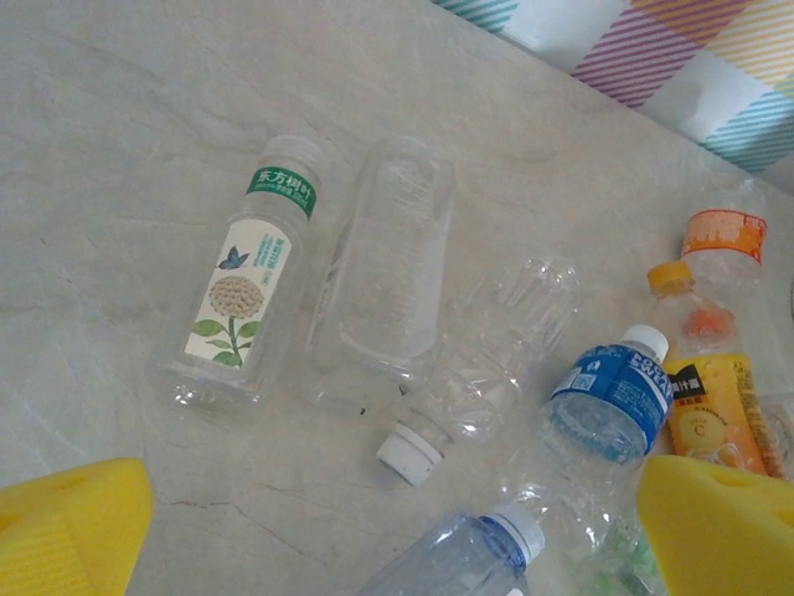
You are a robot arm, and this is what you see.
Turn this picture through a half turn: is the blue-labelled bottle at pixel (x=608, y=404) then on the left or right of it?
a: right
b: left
b
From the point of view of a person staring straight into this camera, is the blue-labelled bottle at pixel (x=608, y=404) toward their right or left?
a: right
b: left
b
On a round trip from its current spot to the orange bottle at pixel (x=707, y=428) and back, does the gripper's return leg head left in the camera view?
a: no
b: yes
b
